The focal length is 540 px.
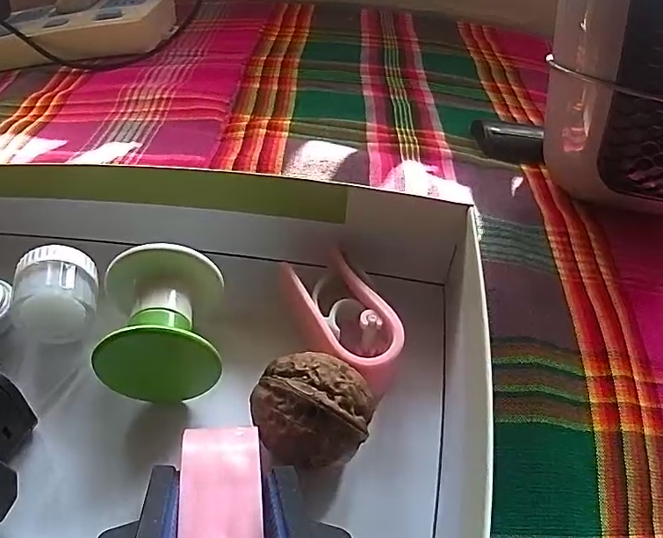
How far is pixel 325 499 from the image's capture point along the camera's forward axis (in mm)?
126

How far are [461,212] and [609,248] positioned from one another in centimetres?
9.9

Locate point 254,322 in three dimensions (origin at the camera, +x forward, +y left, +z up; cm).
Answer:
(16.2, 2.3, -1.6)

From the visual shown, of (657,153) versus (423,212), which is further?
(657,153)

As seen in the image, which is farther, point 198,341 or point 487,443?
point 198,341

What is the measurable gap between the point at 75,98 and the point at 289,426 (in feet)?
0.798

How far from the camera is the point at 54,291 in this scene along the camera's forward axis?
137mm

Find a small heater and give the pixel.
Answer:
(659, 67)

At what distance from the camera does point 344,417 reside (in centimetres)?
11.9

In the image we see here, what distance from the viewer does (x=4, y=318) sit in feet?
0.476

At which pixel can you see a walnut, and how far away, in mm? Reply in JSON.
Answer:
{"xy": [314, 407], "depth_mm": 120}

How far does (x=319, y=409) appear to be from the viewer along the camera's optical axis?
0.120 meters

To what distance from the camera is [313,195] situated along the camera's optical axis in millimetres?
160

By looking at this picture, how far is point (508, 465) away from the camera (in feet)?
0.453

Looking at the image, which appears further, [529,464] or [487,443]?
[529,464]

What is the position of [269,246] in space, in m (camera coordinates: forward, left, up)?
(0.175, 0.020, 0.007)

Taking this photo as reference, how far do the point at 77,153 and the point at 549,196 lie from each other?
21.6 cm

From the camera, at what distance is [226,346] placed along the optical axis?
0.511ft
